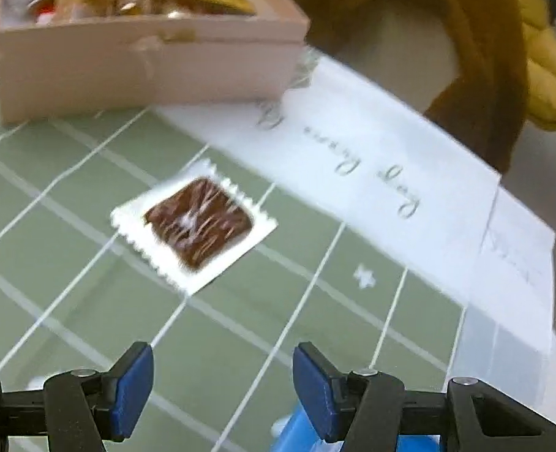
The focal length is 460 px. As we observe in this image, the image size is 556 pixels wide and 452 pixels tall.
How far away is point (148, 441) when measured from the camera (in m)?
0.17

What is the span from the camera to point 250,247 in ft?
0.80

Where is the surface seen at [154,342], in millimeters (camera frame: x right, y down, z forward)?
(-55, 52, 195)

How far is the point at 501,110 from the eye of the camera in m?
0.60

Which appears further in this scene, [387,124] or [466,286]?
[387,124]

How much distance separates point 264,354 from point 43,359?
101 millimetres

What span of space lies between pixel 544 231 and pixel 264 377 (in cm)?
29.5

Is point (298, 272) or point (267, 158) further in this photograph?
point (267, 158)

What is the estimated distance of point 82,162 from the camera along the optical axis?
24.0cm

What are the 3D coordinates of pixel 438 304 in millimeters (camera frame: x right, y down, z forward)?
(99, 46, 266)

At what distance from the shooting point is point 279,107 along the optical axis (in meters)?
0.33

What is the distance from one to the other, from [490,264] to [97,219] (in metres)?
0.26

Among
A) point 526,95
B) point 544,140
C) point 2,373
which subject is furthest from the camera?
point 544,140

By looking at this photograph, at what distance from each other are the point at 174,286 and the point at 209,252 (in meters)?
0.03

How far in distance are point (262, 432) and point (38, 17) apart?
0.32 m

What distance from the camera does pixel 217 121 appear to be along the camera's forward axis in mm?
295

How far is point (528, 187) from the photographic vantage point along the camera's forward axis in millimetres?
2066

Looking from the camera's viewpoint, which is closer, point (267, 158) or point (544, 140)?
point (267, 158)

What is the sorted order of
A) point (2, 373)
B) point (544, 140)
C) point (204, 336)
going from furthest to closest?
point (544, 140), point (204, 336), point (2, 373)

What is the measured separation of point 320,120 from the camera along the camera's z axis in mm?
332

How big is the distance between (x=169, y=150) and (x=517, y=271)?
264 millimetres

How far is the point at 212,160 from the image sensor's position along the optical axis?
27.3 centimetres

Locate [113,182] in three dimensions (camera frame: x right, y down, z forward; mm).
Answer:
(-89, -24, 239)
